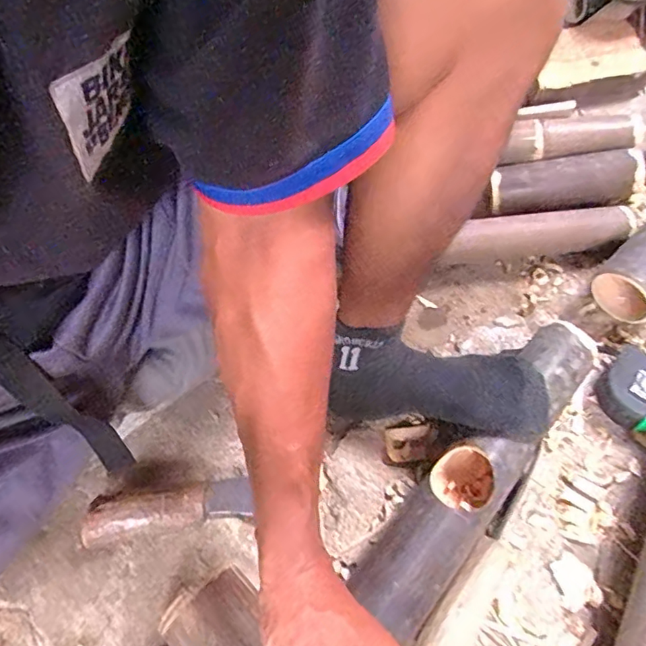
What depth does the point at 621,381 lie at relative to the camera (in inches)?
20.96

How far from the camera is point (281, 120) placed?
25.0 centimetres

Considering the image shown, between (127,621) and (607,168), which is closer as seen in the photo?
(127,621)

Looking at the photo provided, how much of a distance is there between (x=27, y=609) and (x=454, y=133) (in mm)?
583

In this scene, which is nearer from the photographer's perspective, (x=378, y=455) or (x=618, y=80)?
(x=378, y=455)

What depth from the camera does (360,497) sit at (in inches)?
21.43

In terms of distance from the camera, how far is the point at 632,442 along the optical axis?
533 millimetres

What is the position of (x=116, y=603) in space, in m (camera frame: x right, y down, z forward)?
(-0.199, 0.269, 0.517)

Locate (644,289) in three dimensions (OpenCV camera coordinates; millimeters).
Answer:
(340, -36, 539)

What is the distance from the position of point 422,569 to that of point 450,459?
11.2 centimetres

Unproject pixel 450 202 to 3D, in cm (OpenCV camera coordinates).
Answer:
(9.5, -9.0, 38.0)

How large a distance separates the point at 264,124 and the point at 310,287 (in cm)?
10.6

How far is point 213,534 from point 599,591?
0.371 m

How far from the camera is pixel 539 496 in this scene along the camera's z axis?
1.719 feet

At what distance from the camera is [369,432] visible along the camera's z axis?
57.0 centimetres

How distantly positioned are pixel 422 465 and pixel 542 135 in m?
0.445

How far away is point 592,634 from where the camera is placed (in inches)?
18.34

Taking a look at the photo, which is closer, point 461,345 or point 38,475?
point 38,475

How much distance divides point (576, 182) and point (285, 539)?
56.3 centimetres

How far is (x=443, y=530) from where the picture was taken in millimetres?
446

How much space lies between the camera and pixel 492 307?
63.7cm

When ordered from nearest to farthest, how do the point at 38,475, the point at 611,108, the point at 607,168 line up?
the point at 38,475 < the point at 607,168 < the point at 611,108

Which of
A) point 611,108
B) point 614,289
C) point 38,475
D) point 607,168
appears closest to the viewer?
point 38,475
